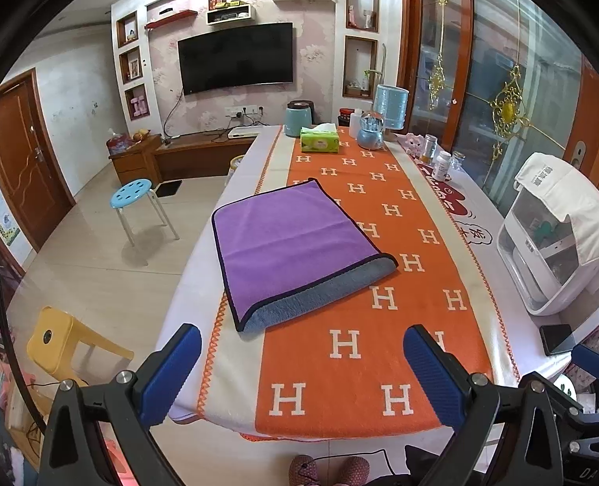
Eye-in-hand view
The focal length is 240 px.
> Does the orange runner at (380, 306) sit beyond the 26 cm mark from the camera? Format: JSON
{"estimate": true}
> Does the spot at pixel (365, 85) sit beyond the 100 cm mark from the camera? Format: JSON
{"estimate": true}
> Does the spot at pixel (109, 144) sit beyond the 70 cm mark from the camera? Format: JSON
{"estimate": true}
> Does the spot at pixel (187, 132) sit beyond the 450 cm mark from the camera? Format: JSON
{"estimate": false}
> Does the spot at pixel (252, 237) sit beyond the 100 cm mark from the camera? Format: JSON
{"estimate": false}
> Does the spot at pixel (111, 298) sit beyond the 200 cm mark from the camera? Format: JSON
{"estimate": false}
